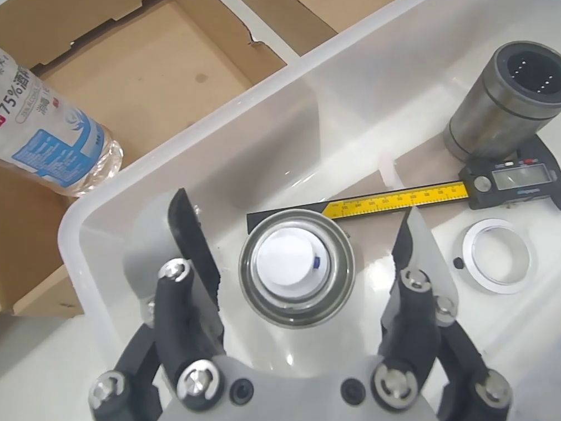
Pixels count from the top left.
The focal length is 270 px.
<question>distance from camera to the steel cylinder bearing?
[A] 14.8 cm [B] 6.8 cm</question>
<answer>[A] 14.8 cm</answer>
<question>teleop here, will the steel cylinder bearing fit between the pads at 9 cm open?
[A] No [B] Yes</question>
<answer>[B] Yes</answer>
<question>How far are the yellow digital caliper at pixel (418,196) and the steel cylinder bearing at pixel (509,108) from each other?
[A] 1.8 cm [B] 7.4 cm [C] 3.6 cm [D] 15.2 cm</question>
<answer>[B] 7.4 cm</answer>
